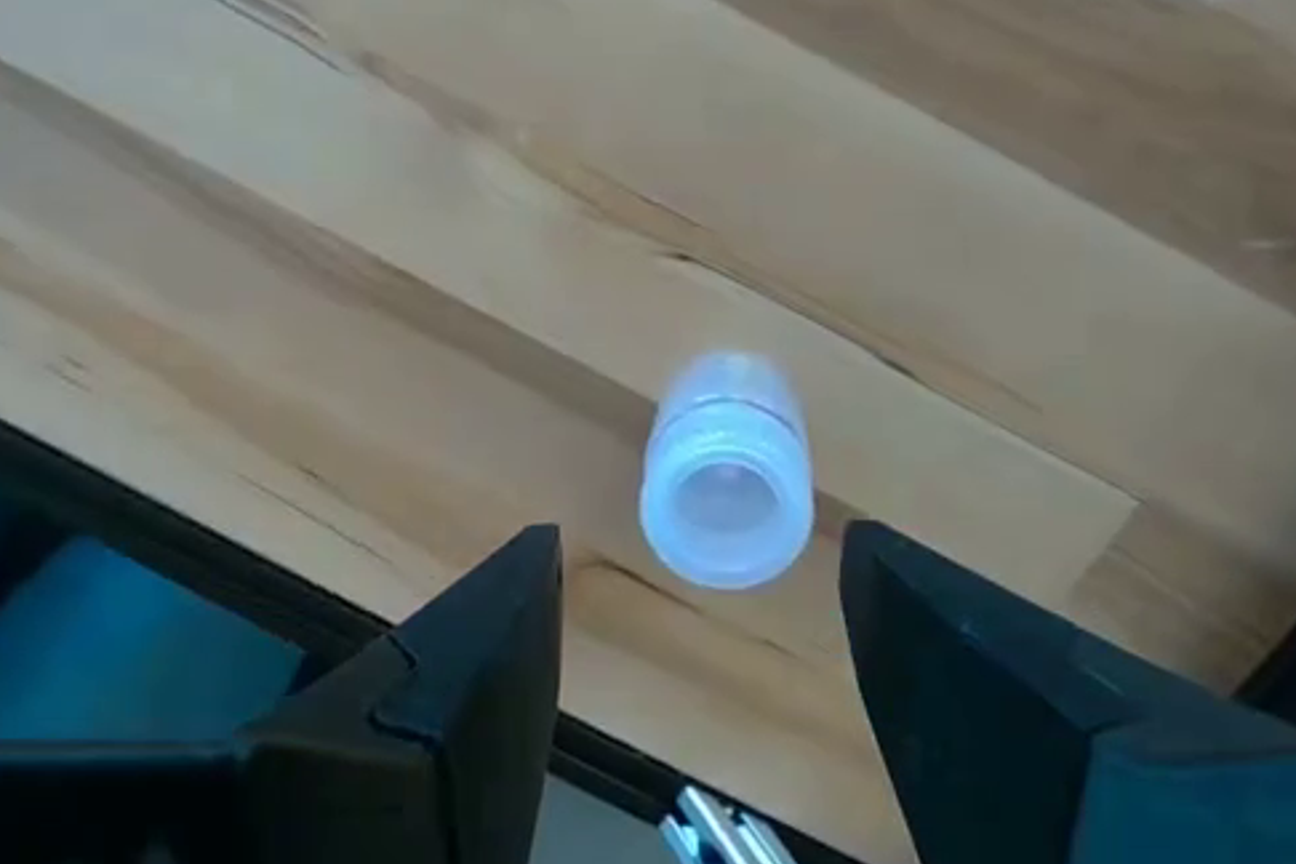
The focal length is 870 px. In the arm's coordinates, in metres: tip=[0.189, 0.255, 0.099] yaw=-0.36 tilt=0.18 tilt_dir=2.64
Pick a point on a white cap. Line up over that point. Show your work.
White cap: pixel (726, 489)
Going straight down, the gripper lands at: (745, 395)
Gap right in the picture ≈ -0.003 m
Gap up in the picture ≈ -0.016 m
Picture right, in the arm's axes = (cos(yaw), sin(yaw)) = (cos(-0.36), sin(-0.36)) = (0.936, -0.352)
Picture up, in the arm's axes = (-sin(yaw), cos(yaw)) = (0.352, 0.936)
Move = gap right × picture right + gap up × picture up = -0.003 × (0.936, -0.352) + (-0.016) × (0.352, 0.936) = (-0.008, -0.014) m
Goal = tip + move = (0.189, 0.255) + (-0.008, -0.014) = (0.181, 0.241) m
Length of the move = √((-0.008)² + (-0.014)²) = 0.016 m
Already lined up (within 0.02 m)? 0.016 < 0.02, so yes
